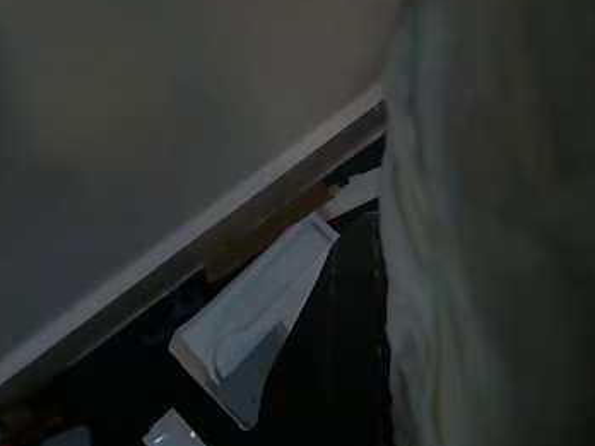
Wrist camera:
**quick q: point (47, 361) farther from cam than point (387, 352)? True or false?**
true

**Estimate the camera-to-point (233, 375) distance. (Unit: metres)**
About 0.627 m from the camera.

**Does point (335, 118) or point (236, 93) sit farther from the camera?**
Point (335, 118) is the more distant one.

